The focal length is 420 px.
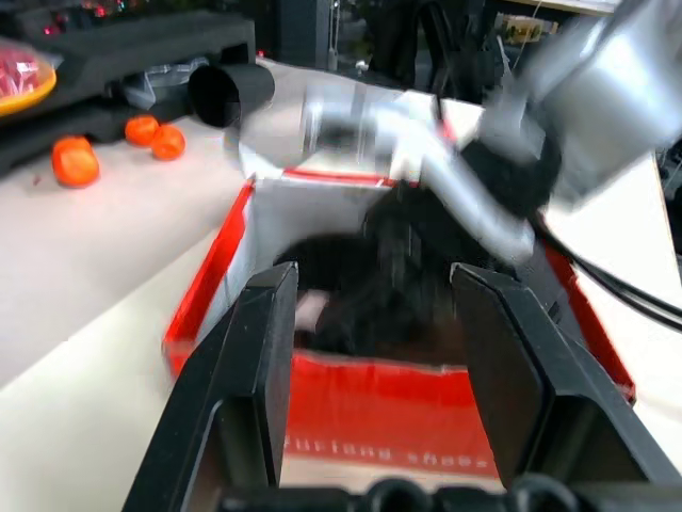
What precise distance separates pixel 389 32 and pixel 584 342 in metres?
1.043

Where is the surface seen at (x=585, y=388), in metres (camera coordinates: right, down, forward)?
(0.037, 0.020, 0.061)

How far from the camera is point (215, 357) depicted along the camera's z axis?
0.216 ft

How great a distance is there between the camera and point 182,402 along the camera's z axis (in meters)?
0.061

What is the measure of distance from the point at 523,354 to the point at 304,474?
0.171 metres

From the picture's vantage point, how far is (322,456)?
200 mm

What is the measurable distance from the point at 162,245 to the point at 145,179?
122 millimetres

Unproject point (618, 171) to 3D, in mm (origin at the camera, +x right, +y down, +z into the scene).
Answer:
(118, -36, 174)

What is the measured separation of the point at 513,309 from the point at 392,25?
1.123 meters

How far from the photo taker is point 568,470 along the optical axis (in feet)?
0.213

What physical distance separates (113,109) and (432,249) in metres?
0.450

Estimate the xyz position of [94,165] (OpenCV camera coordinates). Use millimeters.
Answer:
(-237, -88, 401)

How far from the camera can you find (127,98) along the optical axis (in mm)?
489

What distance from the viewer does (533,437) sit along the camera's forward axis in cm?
6.5

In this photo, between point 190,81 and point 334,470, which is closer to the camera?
point 334,470

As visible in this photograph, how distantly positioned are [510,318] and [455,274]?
0.095 feet

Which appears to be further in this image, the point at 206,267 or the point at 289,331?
the point at 206,267

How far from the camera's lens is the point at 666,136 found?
0.159 metres

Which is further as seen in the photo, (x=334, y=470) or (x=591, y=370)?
(x=334, y=470)

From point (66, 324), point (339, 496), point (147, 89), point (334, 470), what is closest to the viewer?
point (339, 496)

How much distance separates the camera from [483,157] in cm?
17.2

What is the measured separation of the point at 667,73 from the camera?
155mm

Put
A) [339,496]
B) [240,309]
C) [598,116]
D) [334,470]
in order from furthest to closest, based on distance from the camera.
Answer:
[334,470] > [598,116] > [240,309] > [339,496]
